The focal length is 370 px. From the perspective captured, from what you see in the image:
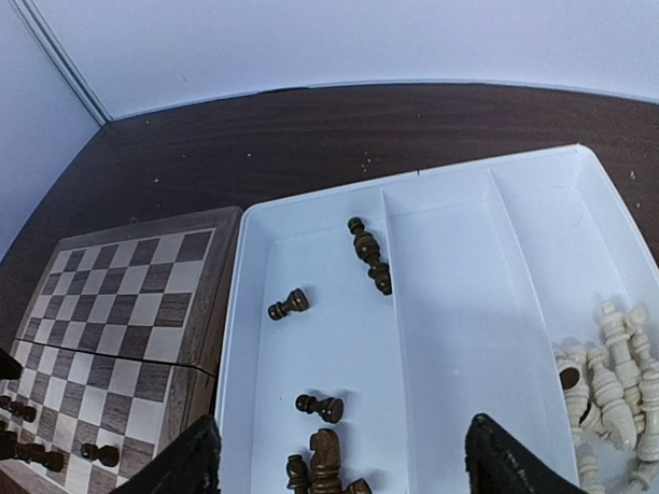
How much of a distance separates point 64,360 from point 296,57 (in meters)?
0.45

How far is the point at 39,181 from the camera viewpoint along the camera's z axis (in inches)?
22.61

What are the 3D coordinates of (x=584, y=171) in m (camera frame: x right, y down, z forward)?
(0.191, -0.056, 0.224)

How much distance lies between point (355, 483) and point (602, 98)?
1.397ft

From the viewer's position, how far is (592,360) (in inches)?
6.48

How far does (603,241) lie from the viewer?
210 millimetres

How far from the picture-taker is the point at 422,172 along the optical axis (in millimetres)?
248

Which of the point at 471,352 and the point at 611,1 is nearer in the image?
the point at 471,352

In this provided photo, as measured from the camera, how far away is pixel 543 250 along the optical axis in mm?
223

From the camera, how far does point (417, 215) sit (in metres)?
0.27

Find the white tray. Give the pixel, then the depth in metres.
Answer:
[440, 311], 0.223 metres

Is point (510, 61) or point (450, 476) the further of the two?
point (510, 61)

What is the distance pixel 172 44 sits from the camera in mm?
491

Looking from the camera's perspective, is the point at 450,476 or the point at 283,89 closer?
the point at 450,476

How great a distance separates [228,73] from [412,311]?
47.0cm

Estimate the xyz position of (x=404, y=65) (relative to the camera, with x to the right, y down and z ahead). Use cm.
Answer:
(9.2, -22.5, 40.8)

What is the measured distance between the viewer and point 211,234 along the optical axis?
29.9 cm

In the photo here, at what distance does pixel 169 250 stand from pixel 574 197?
34.1cm
